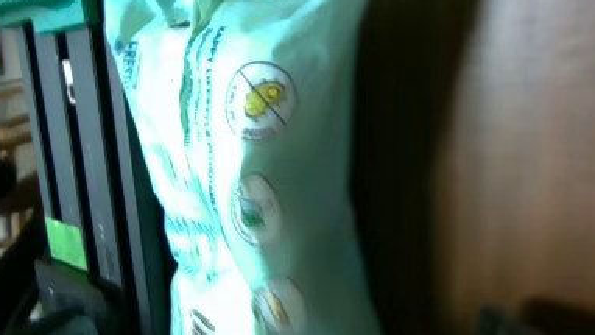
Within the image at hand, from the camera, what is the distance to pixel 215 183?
9.0cm

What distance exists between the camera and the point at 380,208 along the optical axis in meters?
0.115

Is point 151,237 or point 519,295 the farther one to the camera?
point 151,237

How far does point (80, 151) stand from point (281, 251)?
0.318 ft

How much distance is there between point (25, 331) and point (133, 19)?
10.5 centimetres

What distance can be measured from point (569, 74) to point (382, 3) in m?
0.038

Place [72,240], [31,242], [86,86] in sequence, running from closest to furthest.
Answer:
[86,86]
[72,240]
[31,242]

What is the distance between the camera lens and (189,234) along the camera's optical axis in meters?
0.124

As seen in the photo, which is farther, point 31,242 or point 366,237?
point 31,242

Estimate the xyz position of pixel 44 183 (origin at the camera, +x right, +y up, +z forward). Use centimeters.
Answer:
(-9.0, -0.6, 17.5)

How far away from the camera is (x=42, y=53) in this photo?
15.7 cm

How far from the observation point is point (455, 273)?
108 mm

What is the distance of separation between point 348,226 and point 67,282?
0.357 feet

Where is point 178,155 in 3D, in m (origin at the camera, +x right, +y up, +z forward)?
(-0.025, 0.003, 0.105)

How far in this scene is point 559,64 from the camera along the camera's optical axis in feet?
0.289

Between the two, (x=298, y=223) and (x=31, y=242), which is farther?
(x=31, y=242)

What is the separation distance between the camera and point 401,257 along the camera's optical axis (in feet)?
0.377

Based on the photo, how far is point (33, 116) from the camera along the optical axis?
170 millimetres

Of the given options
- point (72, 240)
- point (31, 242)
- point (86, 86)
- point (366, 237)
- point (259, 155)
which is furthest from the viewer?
point (31, 242)

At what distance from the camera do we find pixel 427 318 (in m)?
0.114

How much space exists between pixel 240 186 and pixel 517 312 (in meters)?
0.061

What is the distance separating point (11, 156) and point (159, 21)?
4.376ft

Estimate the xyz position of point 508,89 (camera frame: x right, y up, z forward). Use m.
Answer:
(0.038, 0.014, 0.094)
